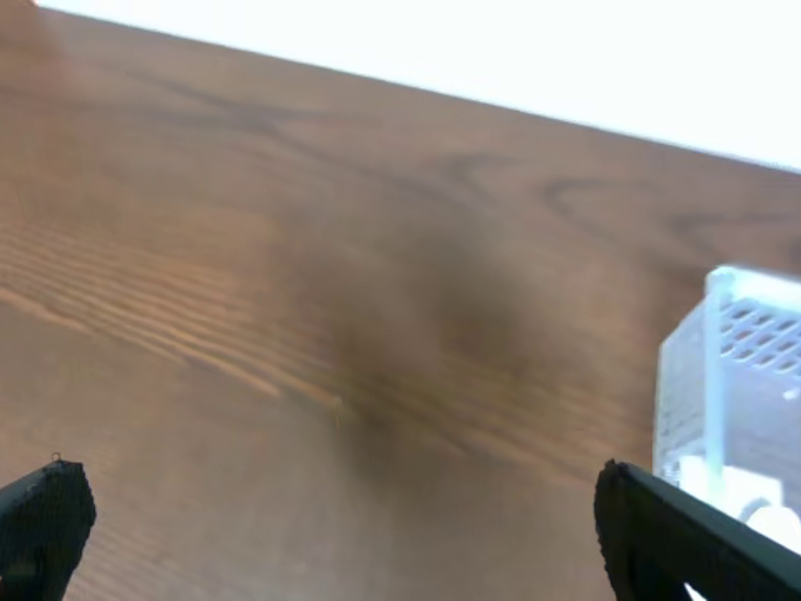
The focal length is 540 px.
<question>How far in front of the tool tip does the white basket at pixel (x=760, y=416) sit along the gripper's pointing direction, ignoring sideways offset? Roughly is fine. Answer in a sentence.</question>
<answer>Moving straight along its axis, the tool tip reaches the level of the white basket at pixel (x=760, y=416) after 23 cm.</answer>
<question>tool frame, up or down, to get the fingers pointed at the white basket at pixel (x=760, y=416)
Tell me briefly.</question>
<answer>Move down.</answer>
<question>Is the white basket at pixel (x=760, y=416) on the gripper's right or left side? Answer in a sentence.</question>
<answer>The white basket at pixel (x=760, y=416) lies to the gripper's right.</answer>
